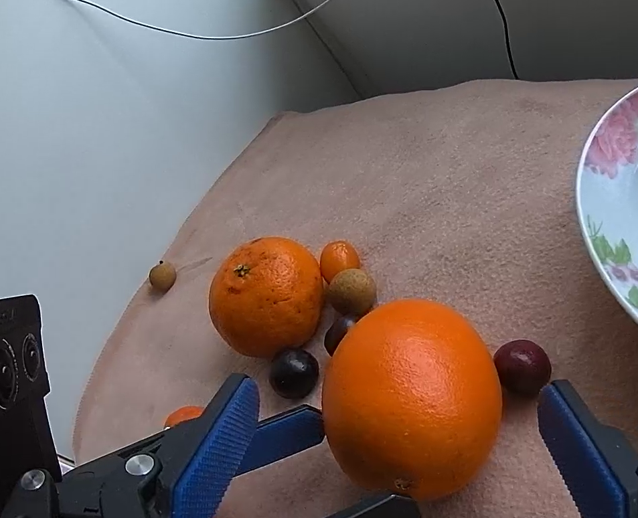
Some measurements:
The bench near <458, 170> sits 24.5 centimeters from the camera.
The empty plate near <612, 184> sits 14.4 centimeters from the camera.
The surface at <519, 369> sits 13.6 centimeters from the camera.
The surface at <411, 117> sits 31.4 centimeters from the camera.
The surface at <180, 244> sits 43.7 centimeters from the camera.
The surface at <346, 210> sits 29.2 centimeters from the camera.
